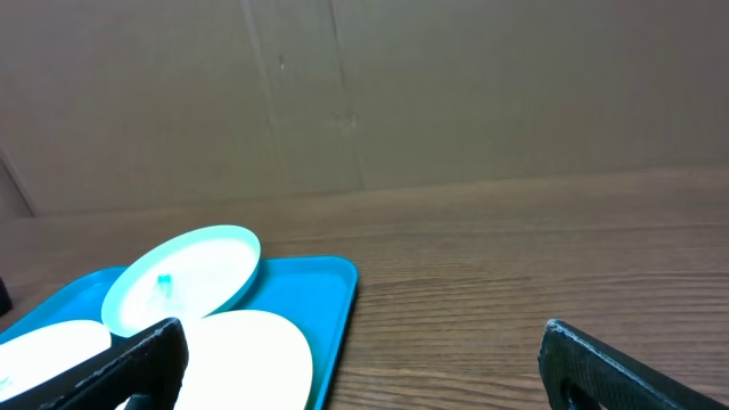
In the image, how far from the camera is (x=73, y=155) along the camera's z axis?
0.772 m

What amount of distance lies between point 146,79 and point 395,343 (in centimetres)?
63.6

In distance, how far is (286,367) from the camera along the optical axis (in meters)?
0.324

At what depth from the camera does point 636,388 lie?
62mm

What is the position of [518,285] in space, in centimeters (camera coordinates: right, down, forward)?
(15.9, 8.2, 37.1)

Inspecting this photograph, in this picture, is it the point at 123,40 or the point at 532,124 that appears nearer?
the point at 532,124

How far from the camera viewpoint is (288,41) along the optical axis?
0.579m

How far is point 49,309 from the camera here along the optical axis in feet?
1.547

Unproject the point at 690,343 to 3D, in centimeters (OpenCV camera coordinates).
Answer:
(25.2, 10.7, 28.0)

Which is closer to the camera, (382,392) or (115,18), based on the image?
(382,392)

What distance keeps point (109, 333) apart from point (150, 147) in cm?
44.0

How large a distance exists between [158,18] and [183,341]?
67.9cm

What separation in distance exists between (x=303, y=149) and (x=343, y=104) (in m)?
0.111

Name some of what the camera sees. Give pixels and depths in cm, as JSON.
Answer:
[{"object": "tray", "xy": [330, 284], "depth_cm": 42.3}, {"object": "cardboard wall", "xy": [365, 92], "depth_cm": 58.9}]

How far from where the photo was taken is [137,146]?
727 millimetres

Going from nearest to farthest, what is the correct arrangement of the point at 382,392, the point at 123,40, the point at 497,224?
the point at 382,392 < the point at 497,224 < the point at 123,40

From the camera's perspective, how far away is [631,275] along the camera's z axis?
0.355 metres

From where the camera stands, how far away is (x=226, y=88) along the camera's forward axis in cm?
63.5
